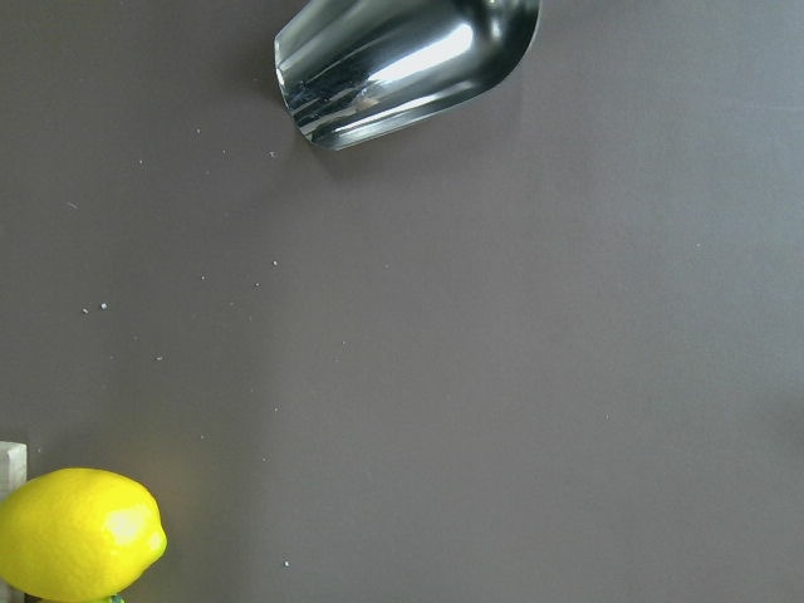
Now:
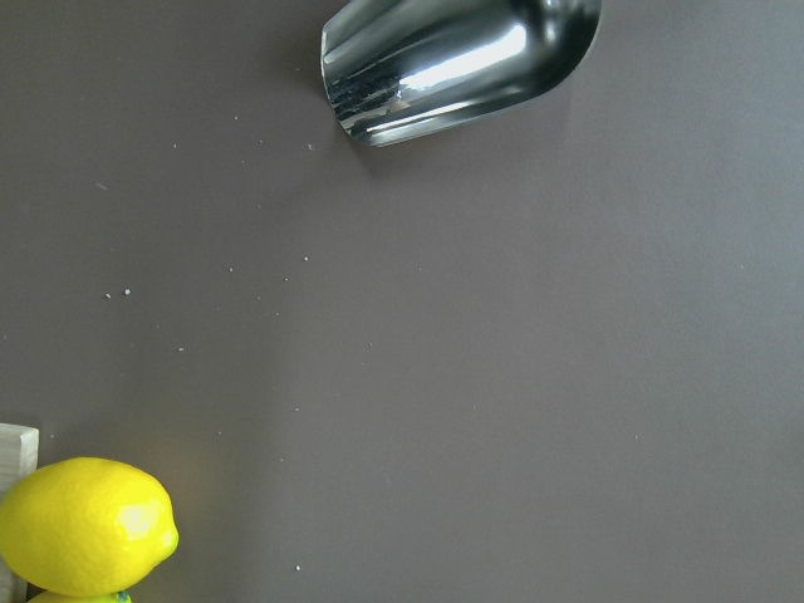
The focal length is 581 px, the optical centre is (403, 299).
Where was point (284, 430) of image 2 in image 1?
[265, 430]
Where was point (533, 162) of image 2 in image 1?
[489, 156]
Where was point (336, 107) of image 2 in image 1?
[295, 114]
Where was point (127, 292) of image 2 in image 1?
[104, 306]
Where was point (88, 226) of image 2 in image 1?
[62, 244]
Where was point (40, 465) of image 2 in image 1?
[29, 478]
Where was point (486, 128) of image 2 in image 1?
[442, 126]
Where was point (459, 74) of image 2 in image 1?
[409, 75]
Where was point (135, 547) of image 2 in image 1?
[123, 550]
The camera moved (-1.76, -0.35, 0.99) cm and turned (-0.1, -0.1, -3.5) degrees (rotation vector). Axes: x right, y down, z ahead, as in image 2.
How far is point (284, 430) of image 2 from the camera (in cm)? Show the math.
In image 1: (265, 430)
Lens distortion: small
With the camera's turn undone = (265, 430) rotated by (0.1, 0.1, 3.5) degrees = (258, 420)
Parallax in x = 258 - 284 = -26 px
Pixels from centre = 258 - 403 = -145 px
Depth = (focal length * move right - pixels from centre * move ahead) / parallax = (581 * (-1.76) - (-145) * 0.99) / (-26) = (-1022.56 - (-143.55)) / (-26) = -879.01 / (-26) = 33.8 cm
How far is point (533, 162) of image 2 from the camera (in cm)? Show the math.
In image 1: (489, 156)
Lens distortion: small
With the camera's turn undone = (489, 156) rotated by (0.1, 0.1, 3.5) degrees = (499, 160)
Parallax in x = 499 - 533 = -34 px
Pixels from centre = 499 - 403 = 96 px
Depth = (focal length * move right - pixels from centre * move ahead) / parallax = (581 * (-1.76) - 96 * 0.99) / (-34) = (-1022.56 - 95.04) / (-34) = -1117.6 / (-34) = 32.9 cm
